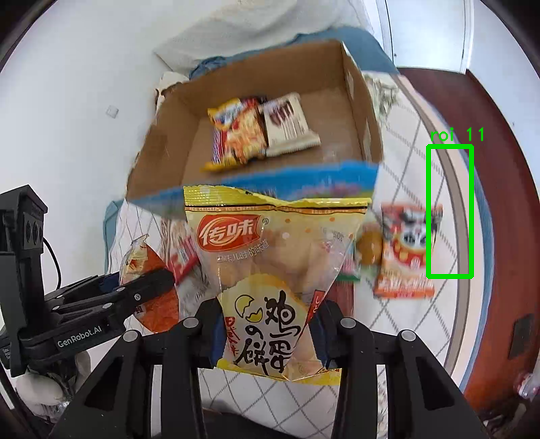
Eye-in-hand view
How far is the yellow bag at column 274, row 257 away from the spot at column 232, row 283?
~2.2 cm.
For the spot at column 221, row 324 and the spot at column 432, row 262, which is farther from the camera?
The spot at column 432, row 262.
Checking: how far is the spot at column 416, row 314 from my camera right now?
~17.6 cm.
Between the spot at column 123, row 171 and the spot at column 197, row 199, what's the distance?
~129.9 cm.
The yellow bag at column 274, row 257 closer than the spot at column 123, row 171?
Yes.
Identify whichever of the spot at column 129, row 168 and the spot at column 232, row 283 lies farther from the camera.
The spot at column 129, row 168.
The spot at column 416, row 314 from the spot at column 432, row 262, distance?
~6.1 cm.
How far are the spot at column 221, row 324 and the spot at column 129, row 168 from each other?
~134.6 cm.
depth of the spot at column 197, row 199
~8.9 cm.
